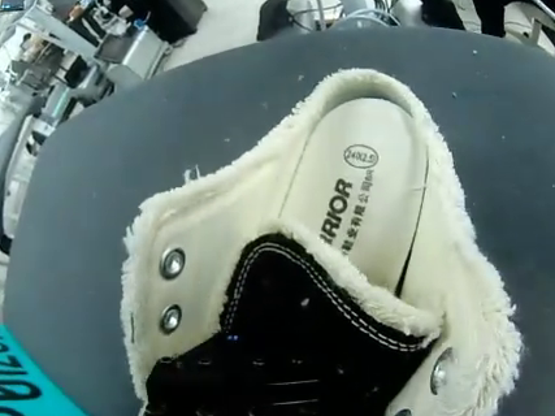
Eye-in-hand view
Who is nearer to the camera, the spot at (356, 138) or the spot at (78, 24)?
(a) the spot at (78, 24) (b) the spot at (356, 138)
b
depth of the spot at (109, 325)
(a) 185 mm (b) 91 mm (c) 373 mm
a
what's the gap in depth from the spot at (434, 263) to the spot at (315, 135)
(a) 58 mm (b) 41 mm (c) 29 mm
b
